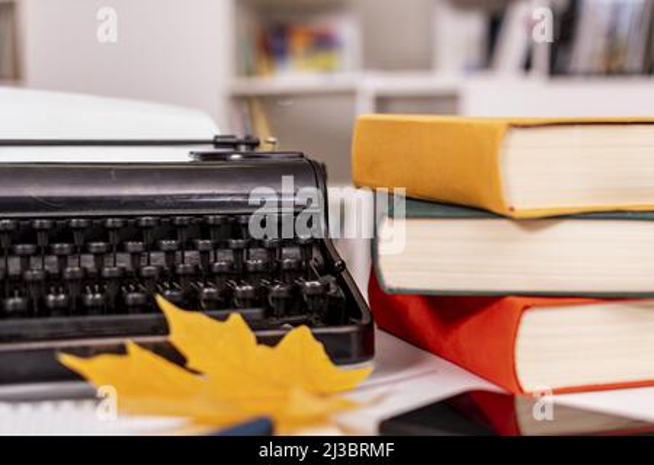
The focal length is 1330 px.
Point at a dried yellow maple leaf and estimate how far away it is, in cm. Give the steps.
Location: (225, 375)
Edges: (60, 358), (359, 381)
Apparent span = √((359 - 60)² + (381 - 358)²) = 300 px
True span ≈ 14.0 cm
Distance from the camera = focal length · true span / apparent span = 1330 · 14.0 / 300 = 62.1 cm
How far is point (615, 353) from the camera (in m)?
0.67
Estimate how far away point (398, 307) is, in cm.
77.3
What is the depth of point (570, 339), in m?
0.66
